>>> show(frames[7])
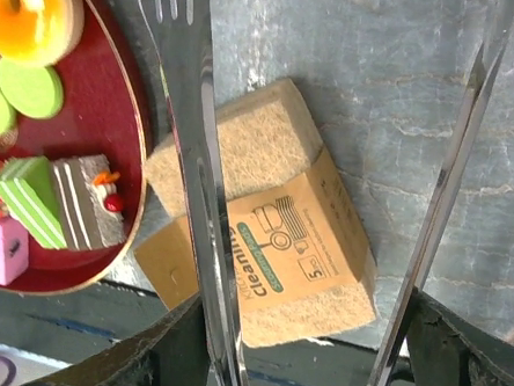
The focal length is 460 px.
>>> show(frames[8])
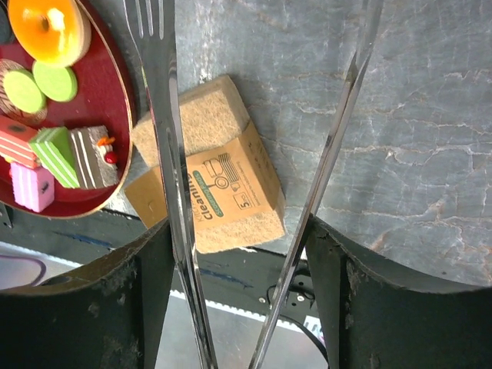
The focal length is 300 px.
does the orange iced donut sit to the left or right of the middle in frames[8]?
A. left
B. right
A
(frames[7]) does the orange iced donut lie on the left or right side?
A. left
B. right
A
